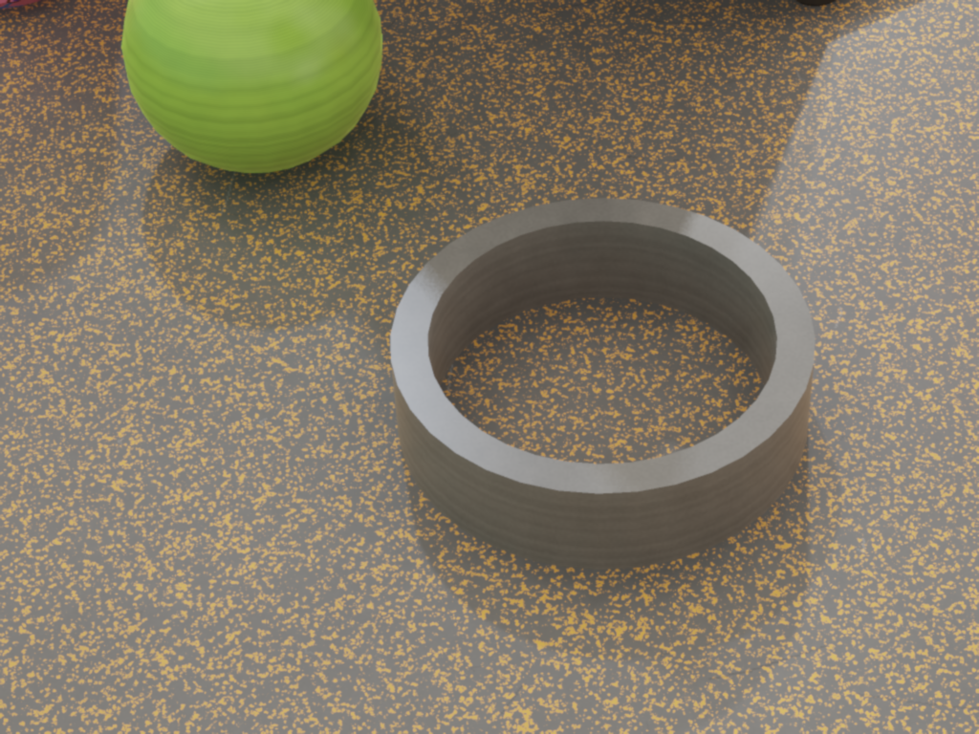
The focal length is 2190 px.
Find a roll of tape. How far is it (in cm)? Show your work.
Pixel: (602, 496)
Opposite edges: (393, 383), (811, 383)
Apparent size = 811 − 393 = 418 px
Real size ≈ 8.9 cm
Distance = focal length × real size / apparent size = 2190 × 8.9 / 418 = 46.6 cm
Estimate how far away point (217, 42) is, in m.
0.516
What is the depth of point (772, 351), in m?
0.485
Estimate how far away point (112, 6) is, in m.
0.614
